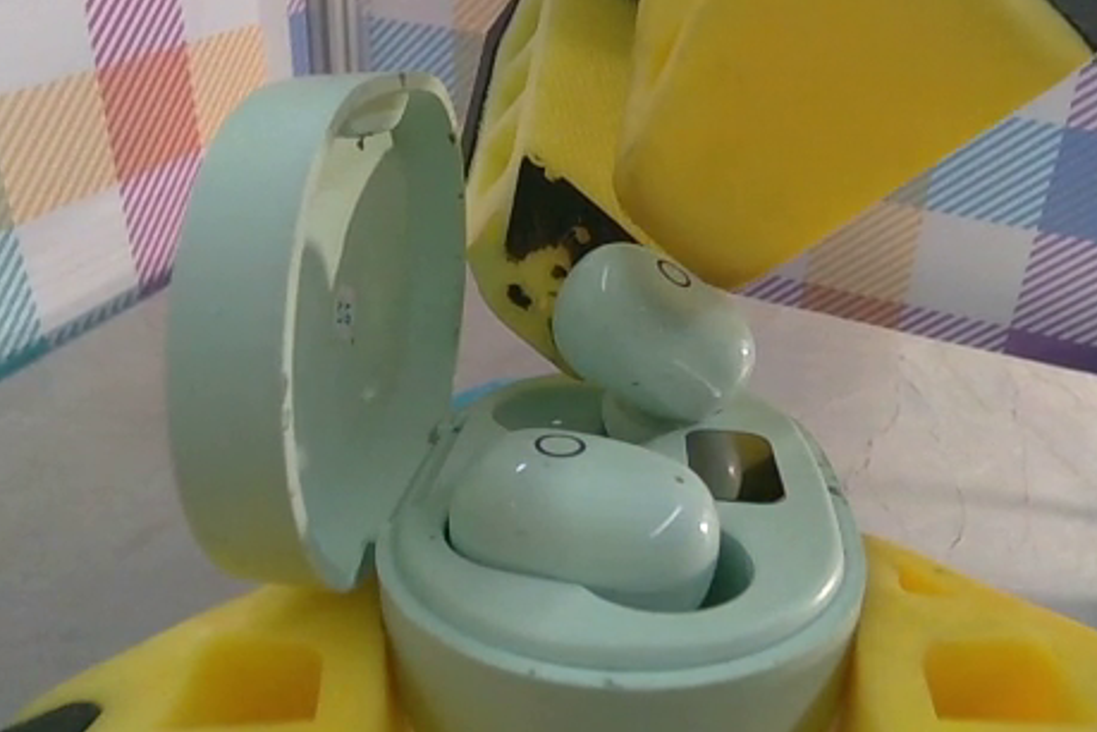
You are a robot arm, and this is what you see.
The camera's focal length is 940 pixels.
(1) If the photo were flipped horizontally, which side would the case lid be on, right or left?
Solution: right
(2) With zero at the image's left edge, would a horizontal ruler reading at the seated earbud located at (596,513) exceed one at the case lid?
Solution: yes
